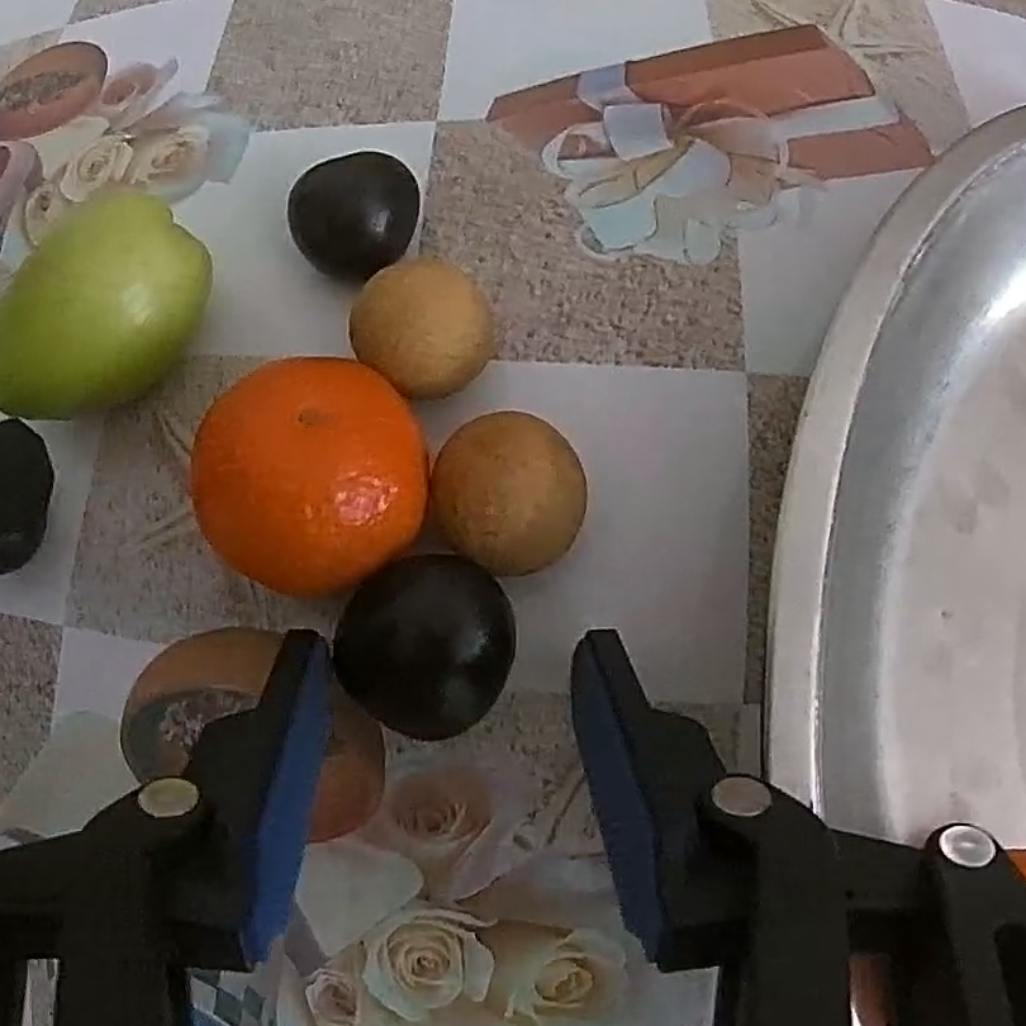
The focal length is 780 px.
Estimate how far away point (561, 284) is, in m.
0.15
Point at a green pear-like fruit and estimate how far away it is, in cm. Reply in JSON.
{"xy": [105, 305], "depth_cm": 13.3}
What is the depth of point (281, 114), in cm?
18.0
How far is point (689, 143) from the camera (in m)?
0.16
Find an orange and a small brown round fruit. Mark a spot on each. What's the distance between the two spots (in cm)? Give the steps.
Orange: pixel (309, 454), depth ≈ 11.6 cm
Small brown round fruit: pixel (507, 470), depth ≈ 12.0 cm
Gap in the image plane ≈ 3.0 cm
Depth gap = 12.0 − 11.6 = 0.4 cm
Straight-line distance = √(gap in the image plane² + depth gap²) = √(3.0² + 0.4²) = 3.0 cm
